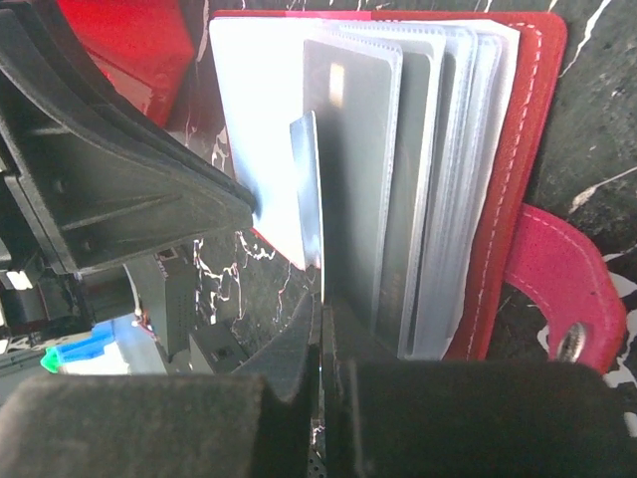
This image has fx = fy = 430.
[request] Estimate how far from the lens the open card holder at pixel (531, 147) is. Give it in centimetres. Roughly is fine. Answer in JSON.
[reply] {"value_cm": 10}
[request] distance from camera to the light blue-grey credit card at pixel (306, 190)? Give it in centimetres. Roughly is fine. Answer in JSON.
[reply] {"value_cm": 16}
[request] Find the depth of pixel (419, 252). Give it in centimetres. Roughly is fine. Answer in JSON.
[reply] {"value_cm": 12}
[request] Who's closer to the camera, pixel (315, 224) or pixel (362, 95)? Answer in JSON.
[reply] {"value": "pixel (362, 95)"}
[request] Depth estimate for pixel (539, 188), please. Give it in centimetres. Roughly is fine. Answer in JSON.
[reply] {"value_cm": 10}
